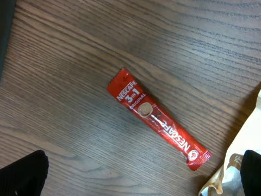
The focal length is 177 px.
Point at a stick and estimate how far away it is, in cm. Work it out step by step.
Position in the image: (156, 121)
Edge pixels: (114, 77), (202, 165)
Span in the image = sqrt((202 - 114)^2 + (165 - 77)^2) = 124 px
Real span: about 15.7 cm
Depth = focal length * real span / span in the image = 177 * 15.7 / 124 = 22.4 cm
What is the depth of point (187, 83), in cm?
20.9
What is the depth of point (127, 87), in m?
0.208
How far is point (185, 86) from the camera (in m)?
0.210
